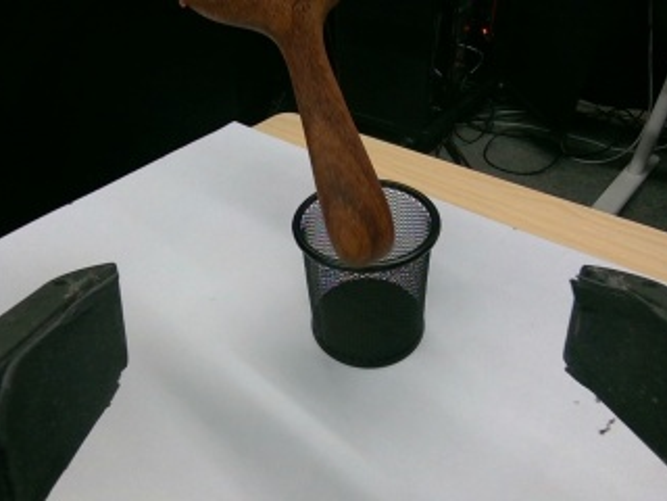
What's nearer the camera in this picture, the point at (249, 253) or the point at (174, 441)?
Answer:
point at (174, 441)
What's nearer the camera in this picture, the point at (382, 232) or the point at (630, 445)?
Answer:
point at (382, 232)
What's nearer the camera in this picture, the point at (497, 454) or the point at (453, 122)?
Answer:
point at (497, 454)
For this image, determine the depth of the point at (457, 228). [centimetres] No need to be exact. Just the number.
Answer:
42
